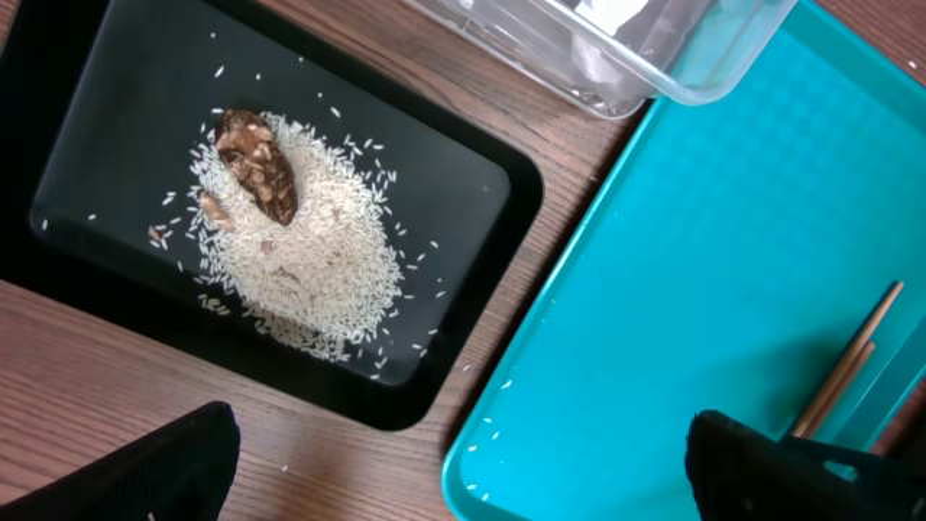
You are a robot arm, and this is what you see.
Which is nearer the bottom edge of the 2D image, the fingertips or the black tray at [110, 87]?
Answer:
the fingertips
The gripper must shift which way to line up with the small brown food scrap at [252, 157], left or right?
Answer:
left
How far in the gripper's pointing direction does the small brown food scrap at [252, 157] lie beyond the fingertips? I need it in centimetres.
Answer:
18.4
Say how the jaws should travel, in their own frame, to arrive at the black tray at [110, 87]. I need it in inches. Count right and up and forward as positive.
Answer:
[-7.7, 1.8, 8.0]
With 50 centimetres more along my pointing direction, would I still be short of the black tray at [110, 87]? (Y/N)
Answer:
N
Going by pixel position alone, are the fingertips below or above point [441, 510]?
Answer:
above
